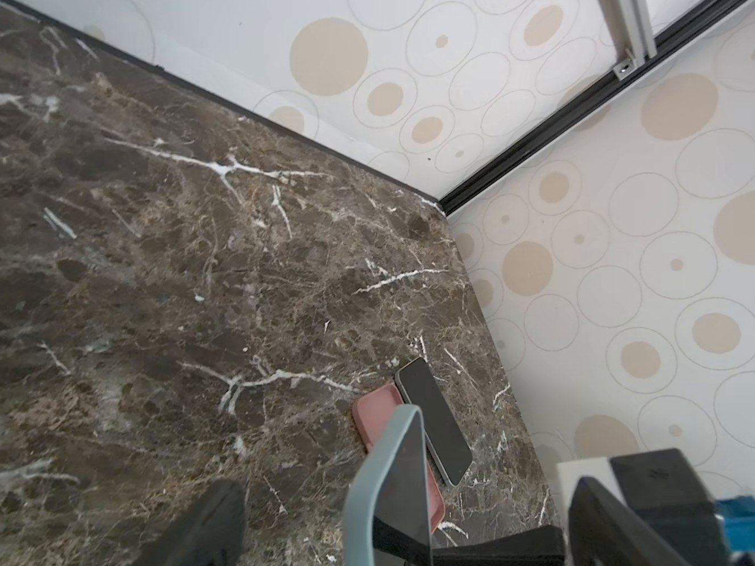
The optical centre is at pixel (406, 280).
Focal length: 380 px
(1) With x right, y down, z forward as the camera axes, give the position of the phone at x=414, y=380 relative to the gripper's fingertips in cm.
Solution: [1.4, 6.5, 39.6]
